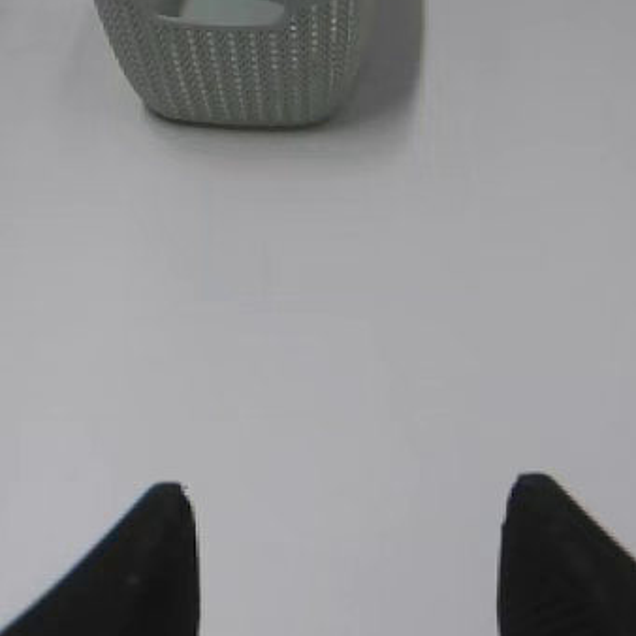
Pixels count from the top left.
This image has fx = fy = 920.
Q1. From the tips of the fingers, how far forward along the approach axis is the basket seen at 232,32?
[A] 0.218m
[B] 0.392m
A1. [B]

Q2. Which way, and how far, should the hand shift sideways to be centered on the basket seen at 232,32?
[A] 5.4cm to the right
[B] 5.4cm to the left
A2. [B]

